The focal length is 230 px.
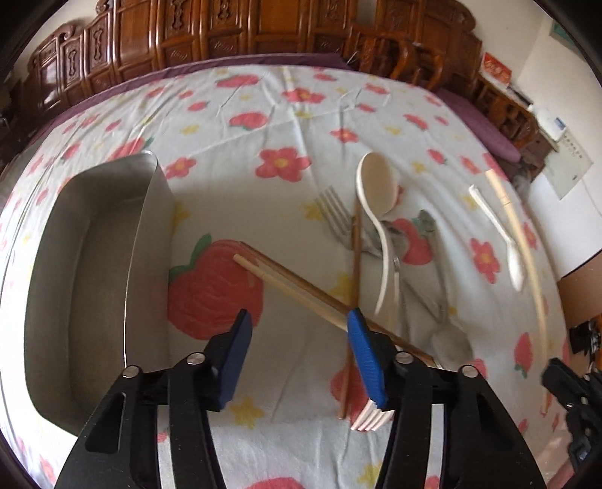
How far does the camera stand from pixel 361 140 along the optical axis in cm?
25.4

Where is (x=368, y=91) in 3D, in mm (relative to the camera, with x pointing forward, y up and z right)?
(346, 315, 130)

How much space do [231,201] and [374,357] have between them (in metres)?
0.17

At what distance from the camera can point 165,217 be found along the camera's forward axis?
155mm

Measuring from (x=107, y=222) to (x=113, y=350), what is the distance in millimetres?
123

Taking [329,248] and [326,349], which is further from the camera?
[329,248]

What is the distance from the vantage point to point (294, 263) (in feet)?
0.56

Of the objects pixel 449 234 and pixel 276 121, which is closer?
pixel 449 234

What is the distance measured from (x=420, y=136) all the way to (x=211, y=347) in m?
0.37

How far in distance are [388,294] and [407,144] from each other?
0.23 meters

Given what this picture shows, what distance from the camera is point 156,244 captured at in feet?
0.45

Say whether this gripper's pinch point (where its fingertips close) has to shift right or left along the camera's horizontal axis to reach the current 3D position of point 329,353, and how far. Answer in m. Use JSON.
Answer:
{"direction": "right", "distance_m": 0.019}

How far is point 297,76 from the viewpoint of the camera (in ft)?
1.13

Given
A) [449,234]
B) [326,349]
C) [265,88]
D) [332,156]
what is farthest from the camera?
[265,88]

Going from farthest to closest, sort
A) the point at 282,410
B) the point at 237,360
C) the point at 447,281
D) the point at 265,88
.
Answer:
the point at 265,88 → the point at 447,281 → the point at 282,410 → the point at 237,360

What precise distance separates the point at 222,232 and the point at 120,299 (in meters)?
0.10

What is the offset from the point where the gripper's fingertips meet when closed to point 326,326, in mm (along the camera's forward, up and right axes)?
(22, -13, 18)

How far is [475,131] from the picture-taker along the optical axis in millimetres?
570

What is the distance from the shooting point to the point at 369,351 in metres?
0.08

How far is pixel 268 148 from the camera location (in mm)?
229

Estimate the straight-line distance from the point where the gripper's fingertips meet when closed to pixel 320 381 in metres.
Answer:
0.05

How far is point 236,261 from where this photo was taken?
0.17 m

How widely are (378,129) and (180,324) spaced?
325mm

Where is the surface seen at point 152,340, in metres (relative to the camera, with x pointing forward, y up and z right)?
(0.112, -0.051, -0.089)

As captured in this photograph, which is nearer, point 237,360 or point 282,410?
point 237,360

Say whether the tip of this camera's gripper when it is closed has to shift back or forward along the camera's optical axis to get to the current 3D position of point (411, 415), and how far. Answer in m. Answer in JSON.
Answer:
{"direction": "back", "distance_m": 0.082}

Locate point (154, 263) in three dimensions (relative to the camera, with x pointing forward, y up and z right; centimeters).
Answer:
(13.2, -0.5, -9.7)
